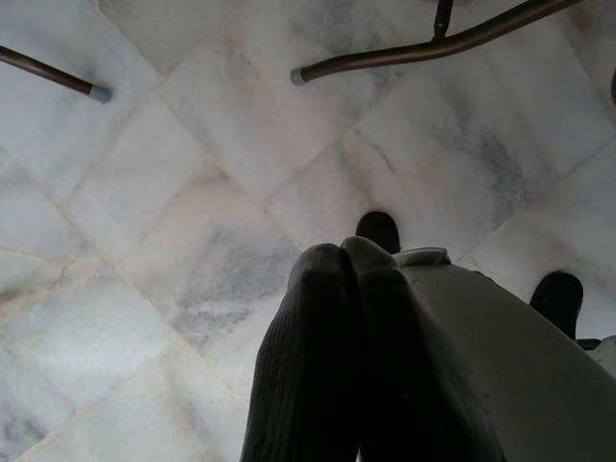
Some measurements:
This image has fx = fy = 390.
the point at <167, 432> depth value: 25.7 in.
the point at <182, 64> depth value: 25.0 in.
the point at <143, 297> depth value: 25.7 in.
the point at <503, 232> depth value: 24.2 in.
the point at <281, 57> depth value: 24.6 in.
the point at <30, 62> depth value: 22.1 in.
